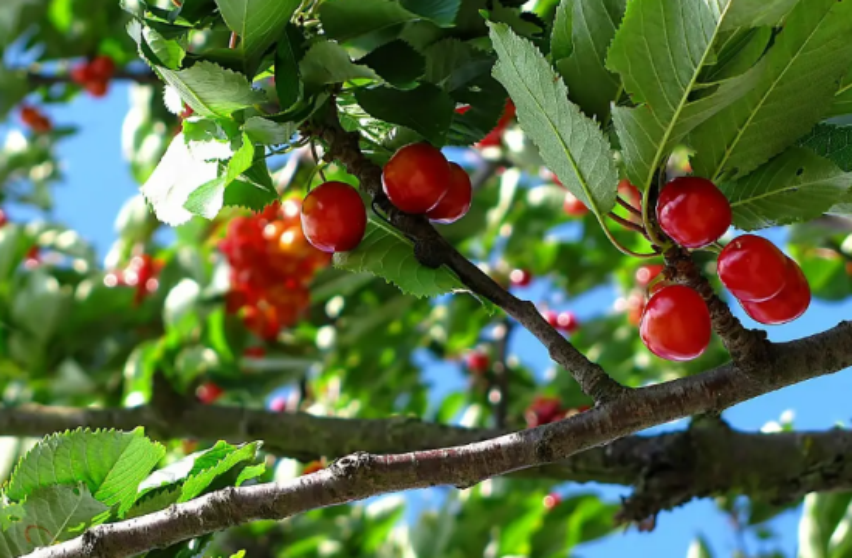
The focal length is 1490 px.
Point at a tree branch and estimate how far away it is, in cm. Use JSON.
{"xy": [459, 262], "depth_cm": 46.0}
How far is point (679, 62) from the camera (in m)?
0.396
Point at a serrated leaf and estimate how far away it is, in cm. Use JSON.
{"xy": [555, 121], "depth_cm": 40.5}
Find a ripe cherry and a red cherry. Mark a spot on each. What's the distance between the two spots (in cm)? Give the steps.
Ripe cherry: at (676, 324), depth ≈ 41.4 cm
Red cherry: at (783, 299), depth ≈ 42.6 cm
Offset in the image plane ≈ 3.3 cm
Depth offset = 42.6 − 41.4 = 1.2 cm
Distance = √(offset in the image plane² + depth offset²) = √(3.3² + 1.2²) = 3.5 cm
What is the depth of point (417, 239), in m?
0.466
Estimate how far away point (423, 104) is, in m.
0.466
